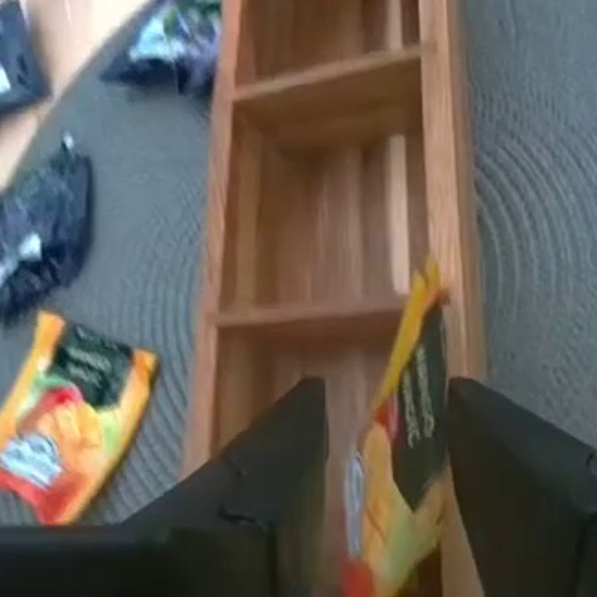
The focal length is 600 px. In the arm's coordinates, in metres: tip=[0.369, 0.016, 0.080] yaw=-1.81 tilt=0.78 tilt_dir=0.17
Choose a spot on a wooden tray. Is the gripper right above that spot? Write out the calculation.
Wooden tray: pixel (342, 195)
Going straight down, the gripper lands at: (413, 414)
Error right in the picture ≈ -0.039 m
Error up in the picture ≈ 0.090 m
Picture right, in the arm's axes = (cos(yaw), sin(yaw)) = (cos(-1.81), sin(-1.81)) = (-0.237, -0.972)
Picture up, in the arm's axes = (-sin(yaw), cos(yaw)) = (0.972, -0.237)
Move = error right × picture right + error up × picture up = -0.039 × (-0.237, -0.972) + 0.090 × (0.972, -0.237) = (0.097, 0.017) m
Target = tip + move = (0.369, 0.016) + (0.097, 0.017) = (0.466, 0.033) m
Length of the move = √(0.097² + 0.017²) = 0.098 m
Lined up (within 0.02 m)? 0.098 ≥ 0.02, so no
